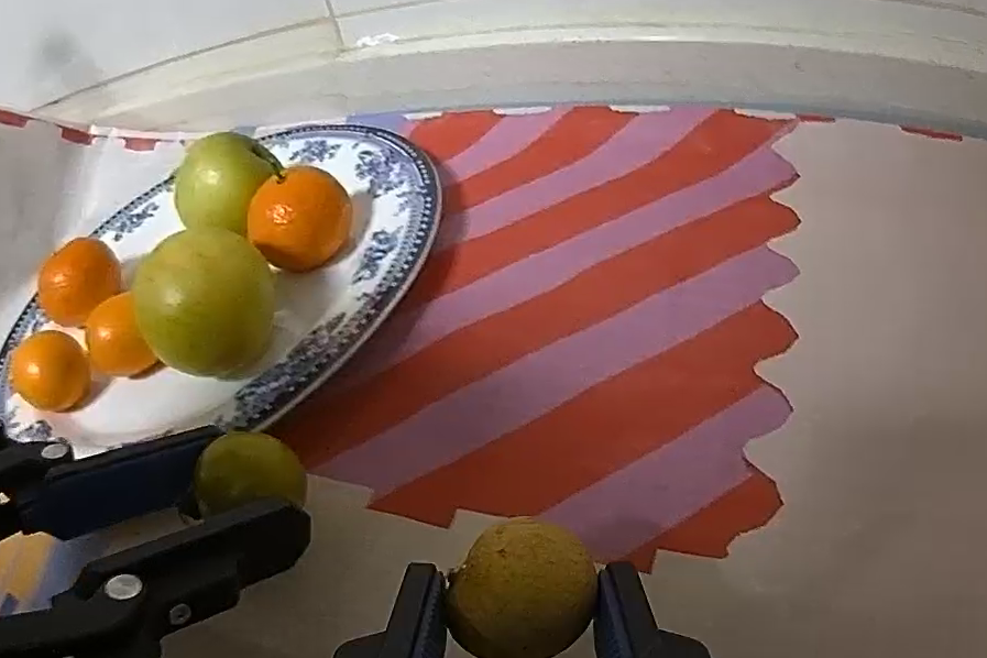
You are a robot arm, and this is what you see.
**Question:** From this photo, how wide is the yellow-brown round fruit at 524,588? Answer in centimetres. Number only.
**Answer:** 2.4

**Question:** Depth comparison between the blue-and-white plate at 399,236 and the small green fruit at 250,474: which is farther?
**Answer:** blue-and-white plate

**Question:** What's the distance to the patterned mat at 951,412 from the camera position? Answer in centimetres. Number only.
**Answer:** 15.6

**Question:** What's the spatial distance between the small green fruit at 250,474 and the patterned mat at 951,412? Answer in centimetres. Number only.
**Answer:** 17.9

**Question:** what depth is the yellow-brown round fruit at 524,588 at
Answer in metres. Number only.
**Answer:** 0.107

